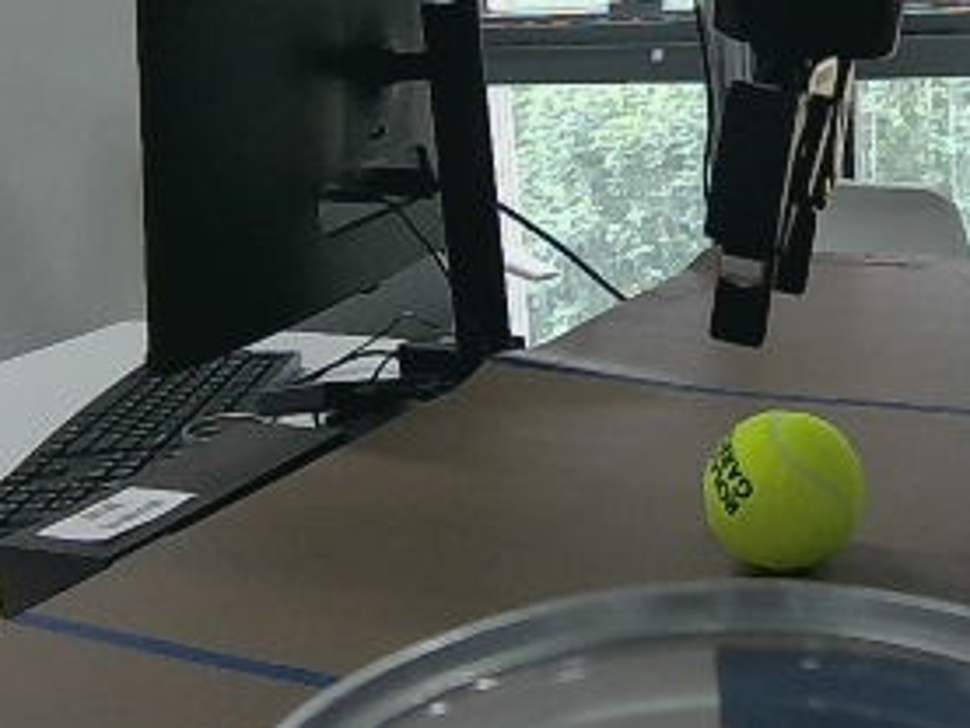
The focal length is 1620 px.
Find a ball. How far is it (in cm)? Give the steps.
Location: (789, 470)
Endpoints: (705, 490), (863, 490)
Size in the image = 863 - 705 = 158 px
Real size: about 6.6 cm
Depth = focal length * real size / size in the image = 1620 * 6.6 / 158 = 67.7 cm
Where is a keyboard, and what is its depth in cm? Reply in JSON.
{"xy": [134, 425], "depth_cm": 125.0}
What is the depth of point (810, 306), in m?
1.150
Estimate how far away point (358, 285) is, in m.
1.155
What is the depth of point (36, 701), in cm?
61.4
